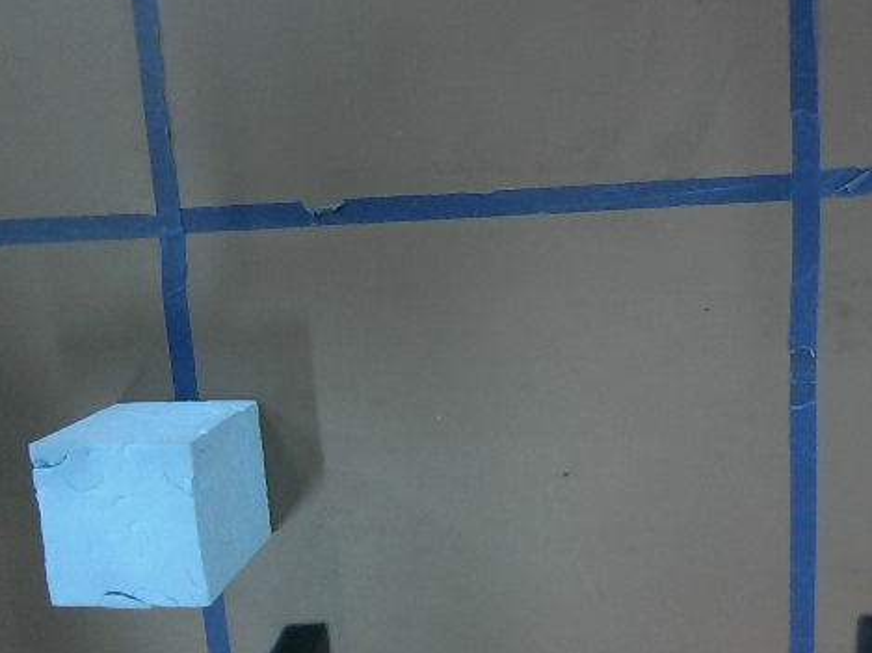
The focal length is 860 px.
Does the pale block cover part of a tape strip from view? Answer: Yes, it does
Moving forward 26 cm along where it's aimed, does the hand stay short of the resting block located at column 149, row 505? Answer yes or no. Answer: No.
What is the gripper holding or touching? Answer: The gripper doesn't appear to be holding or touching anything.
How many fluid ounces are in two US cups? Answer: 16 fluid ounces
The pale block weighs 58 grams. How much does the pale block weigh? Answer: 58 grams
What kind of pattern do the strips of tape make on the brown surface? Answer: A grid of crossing lines
